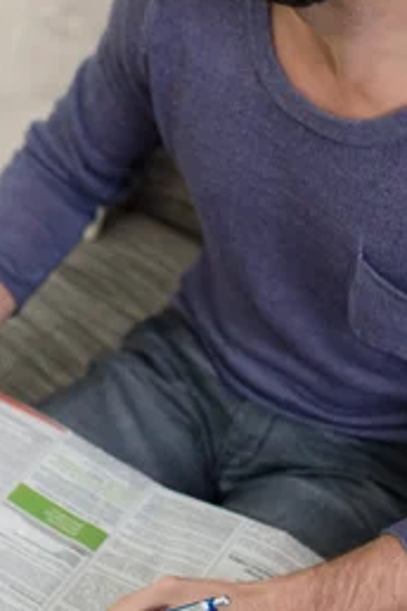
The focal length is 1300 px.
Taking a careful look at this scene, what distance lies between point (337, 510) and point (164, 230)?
24.5 inches

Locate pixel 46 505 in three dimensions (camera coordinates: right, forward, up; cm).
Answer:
(-14, 116, -18)

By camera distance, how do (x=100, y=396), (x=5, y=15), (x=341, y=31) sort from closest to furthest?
1. (x=341, y=31)
2. (x=100, y=396)
3. (x=5, y=15)

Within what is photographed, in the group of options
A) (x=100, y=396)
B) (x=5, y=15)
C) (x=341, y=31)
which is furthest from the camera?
(x=5, y=15)

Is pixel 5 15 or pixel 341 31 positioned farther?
pixel 5 15

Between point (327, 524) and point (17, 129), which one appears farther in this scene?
point (17, 129)

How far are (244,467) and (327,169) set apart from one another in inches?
12.9

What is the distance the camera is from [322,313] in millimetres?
1275

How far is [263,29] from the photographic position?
3.97ft

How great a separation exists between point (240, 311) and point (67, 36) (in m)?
0.53

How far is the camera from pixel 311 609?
107 cm

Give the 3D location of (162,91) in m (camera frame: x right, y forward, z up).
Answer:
(-0.04, 1.28, 0.21)

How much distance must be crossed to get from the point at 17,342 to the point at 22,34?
0.44 meters

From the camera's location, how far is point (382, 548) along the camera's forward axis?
1107 millimetres

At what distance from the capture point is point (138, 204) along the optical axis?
1784 mm

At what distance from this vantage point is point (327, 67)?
1.19m

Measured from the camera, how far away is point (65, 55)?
169 centimetres

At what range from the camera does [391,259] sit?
1173 millimetres

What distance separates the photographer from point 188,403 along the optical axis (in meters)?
1.36

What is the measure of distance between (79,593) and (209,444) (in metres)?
0.30

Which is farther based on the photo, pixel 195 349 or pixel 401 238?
pixel 195 349

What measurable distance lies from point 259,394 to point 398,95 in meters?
0.36

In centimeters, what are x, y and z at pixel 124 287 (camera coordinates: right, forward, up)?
(-10, 164, 2)
